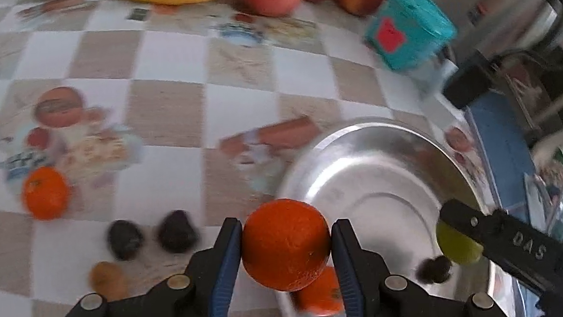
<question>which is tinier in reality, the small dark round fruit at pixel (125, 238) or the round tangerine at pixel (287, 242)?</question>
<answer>the small dark round fruit</answer>
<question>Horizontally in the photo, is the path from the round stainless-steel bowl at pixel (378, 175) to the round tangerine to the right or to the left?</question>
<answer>left</answer>
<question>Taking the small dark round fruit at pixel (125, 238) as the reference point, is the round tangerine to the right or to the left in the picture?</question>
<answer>right</answer>
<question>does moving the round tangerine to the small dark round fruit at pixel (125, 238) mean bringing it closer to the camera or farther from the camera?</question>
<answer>farther</answer>
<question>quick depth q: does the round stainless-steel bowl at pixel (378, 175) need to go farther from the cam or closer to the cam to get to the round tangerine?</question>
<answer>closer</answer>
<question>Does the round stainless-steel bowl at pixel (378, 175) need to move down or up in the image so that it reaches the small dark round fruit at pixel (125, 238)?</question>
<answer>down</answer>
